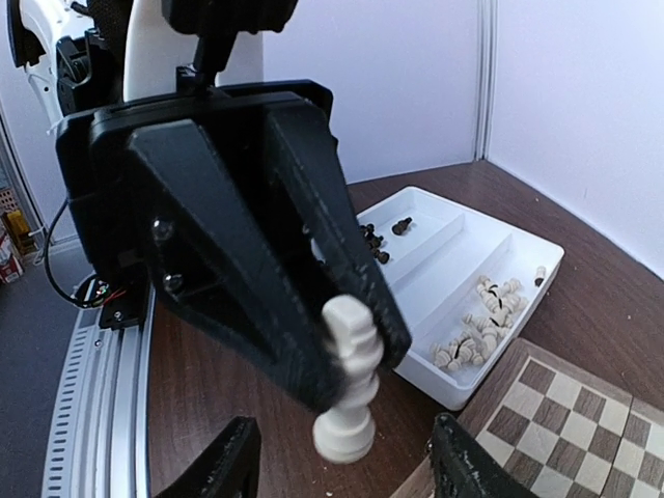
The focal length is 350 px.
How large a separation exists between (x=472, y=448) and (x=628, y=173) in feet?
1.976

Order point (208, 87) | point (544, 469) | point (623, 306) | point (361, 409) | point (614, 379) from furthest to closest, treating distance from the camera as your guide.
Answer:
point (623, 306), point (614, 379), point (544, 469), point (208, 87), point (361, 409)

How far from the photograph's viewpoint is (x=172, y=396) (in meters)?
0.311

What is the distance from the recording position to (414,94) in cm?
68.2

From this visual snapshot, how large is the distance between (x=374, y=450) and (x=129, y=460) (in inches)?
8.95

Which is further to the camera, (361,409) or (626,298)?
(626,298)

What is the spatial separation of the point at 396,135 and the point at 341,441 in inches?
27.84

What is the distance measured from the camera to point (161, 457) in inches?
10.07

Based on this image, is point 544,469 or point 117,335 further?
point 117,335

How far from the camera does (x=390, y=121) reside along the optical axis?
0.698 meters

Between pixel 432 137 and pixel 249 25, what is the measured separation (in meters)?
0.737

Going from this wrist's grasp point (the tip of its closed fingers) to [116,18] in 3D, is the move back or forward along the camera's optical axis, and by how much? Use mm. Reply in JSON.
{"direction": "forward", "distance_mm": 18}

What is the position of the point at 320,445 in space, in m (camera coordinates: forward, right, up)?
(0.089, -0.005, -0.056)

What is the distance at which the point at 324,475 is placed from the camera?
0.810ft

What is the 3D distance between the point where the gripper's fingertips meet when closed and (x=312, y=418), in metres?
0.226

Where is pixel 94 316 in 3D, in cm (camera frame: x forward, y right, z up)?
(40.3, -33.6, -9.8)

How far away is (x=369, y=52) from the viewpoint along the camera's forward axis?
1.989ft

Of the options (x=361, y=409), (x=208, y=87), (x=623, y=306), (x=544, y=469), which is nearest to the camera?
(x=361, y=409)

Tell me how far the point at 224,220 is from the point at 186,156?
0.020 meters

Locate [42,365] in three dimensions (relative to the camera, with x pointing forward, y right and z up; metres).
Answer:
(0.328, -0.384, -0.156)

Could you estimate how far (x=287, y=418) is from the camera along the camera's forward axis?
294 millimetres

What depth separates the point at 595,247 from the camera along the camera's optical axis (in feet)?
1.513

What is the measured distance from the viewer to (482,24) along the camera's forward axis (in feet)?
2.065

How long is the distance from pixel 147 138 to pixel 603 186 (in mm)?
667

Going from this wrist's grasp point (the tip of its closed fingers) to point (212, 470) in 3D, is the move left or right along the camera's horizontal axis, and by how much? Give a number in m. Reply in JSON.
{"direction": "left", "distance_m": 0.029}

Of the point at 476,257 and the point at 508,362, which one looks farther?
the point at 476,257

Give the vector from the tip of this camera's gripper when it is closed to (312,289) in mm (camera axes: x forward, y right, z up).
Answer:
(23, -10, 40)
